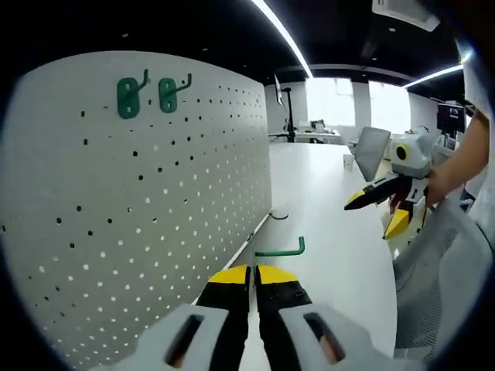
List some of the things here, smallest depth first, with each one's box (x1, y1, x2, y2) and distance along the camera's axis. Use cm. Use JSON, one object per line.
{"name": "white cup", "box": [343, 154, 354, 171], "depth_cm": 80.0}
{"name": "gray mesh chair", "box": [354, 127, 391, 182], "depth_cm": 90.6}
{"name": "black monitor", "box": [275, 75, 283, 105], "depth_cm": 178.1}

